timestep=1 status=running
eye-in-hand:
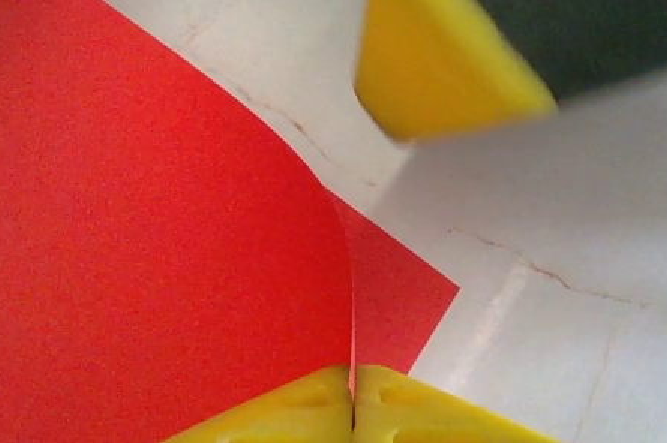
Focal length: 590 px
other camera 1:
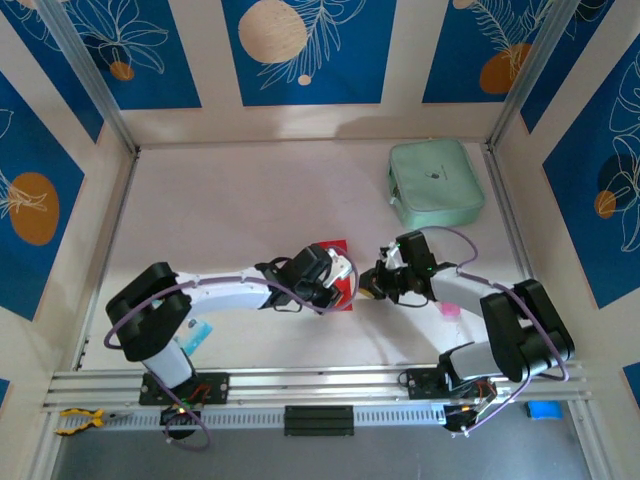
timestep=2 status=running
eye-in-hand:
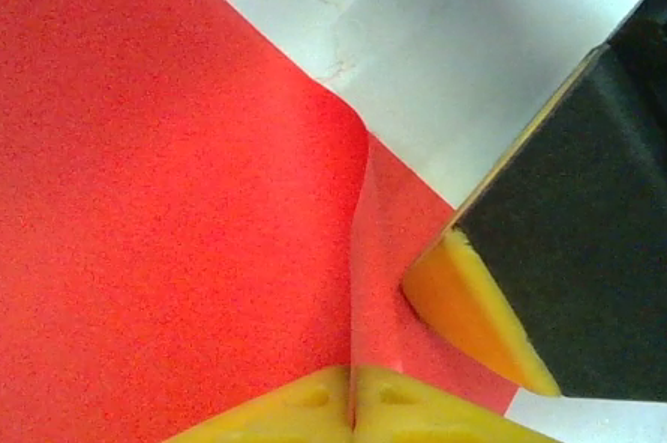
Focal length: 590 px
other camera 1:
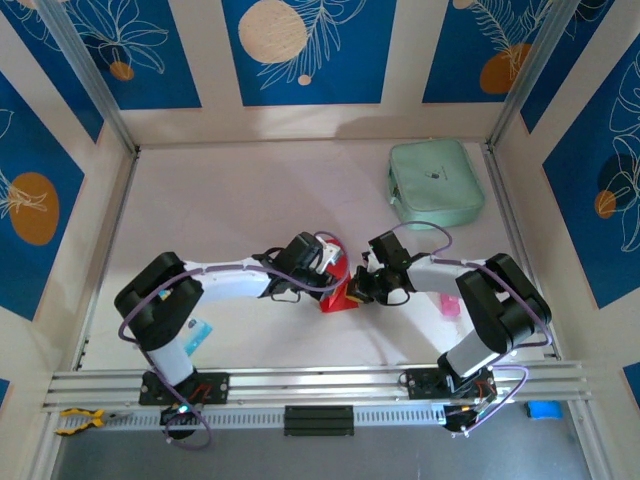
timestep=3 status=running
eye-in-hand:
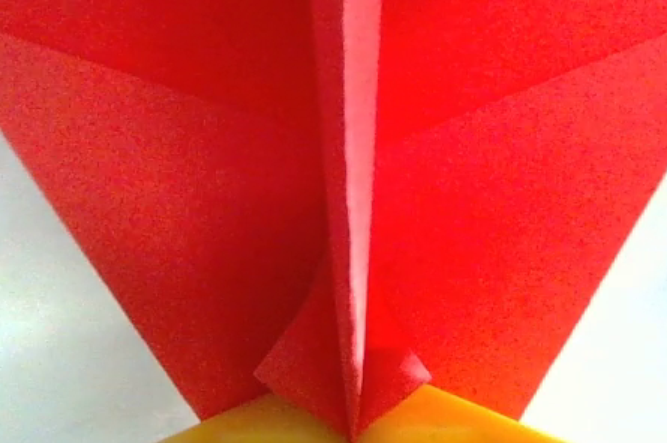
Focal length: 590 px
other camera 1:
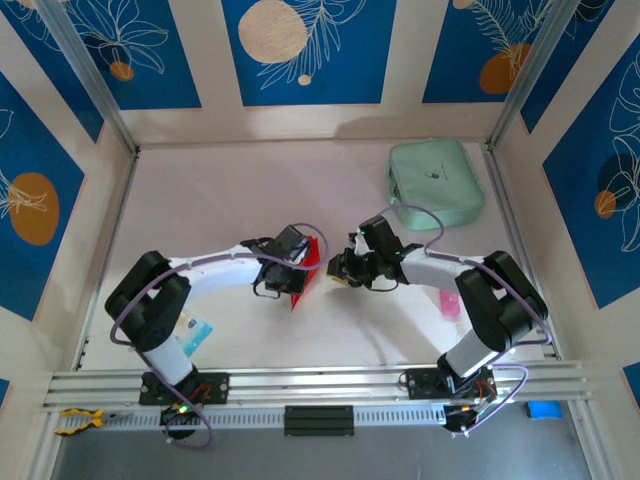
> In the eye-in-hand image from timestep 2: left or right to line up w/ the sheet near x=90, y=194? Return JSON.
{"result": "left"}
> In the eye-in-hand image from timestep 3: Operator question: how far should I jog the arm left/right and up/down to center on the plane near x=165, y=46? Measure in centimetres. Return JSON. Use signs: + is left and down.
{"left_cm": 1.8, "down_cm": -5.9}
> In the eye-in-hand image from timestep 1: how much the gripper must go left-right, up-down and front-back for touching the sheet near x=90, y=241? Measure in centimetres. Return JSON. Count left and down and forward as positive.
{"left_cm": 6.0, "down_cm": -0.2, "forward_cm": 4.4}
